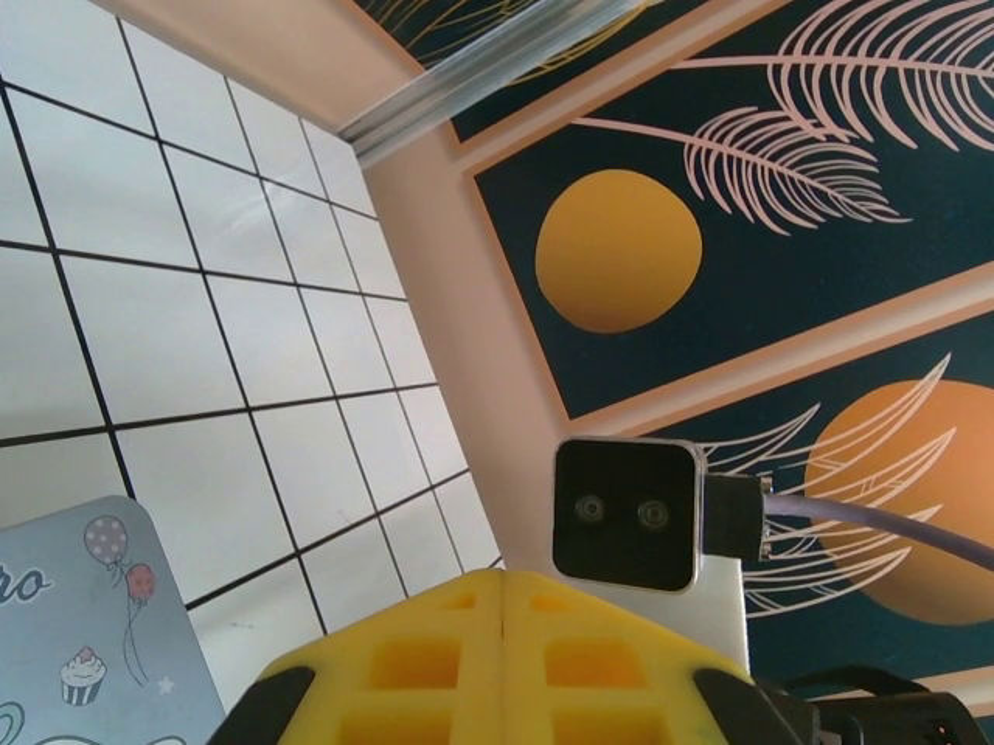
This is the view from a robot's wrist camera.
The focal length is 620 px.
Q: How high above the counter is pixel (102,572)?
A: approximately 7.6 centimetres
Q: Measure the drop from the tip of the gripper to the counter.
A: approximately 24.5 centimetres
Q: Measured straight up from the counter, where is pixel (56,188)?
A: approximately 0.0 centimetres
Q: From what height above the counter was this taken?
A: approximately 28.8 centimetres
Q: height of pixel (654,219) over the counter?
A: approximately 27.4 centimetres
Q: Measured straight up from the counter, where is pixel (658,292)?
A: approximately 24.9 centimetres
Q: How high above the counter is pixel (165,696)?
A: approximately 7.5 centimetres
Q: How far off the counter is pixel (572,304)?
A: approximately 15.9 centimetres
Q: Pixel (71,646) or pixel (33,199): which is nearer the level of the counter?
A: pixel (33,199)
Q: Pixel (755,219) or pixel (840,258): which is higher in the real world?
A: pixel (840,258)
